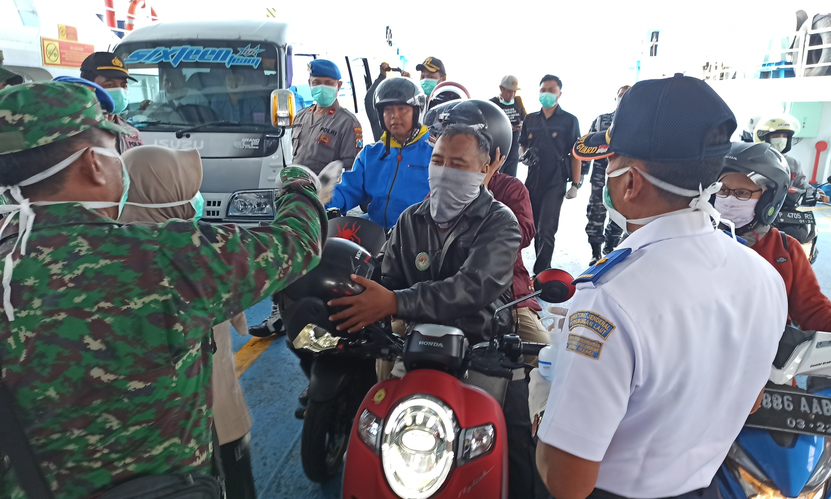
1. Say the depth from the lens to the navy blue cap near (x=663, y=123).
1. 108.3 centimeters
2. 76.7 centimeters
1.
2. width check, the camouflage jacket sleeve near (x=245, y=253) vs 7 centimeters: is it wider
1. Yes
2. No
1.
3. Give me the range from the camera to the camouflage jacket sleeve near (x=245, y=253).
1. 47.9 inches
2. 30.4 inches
1.
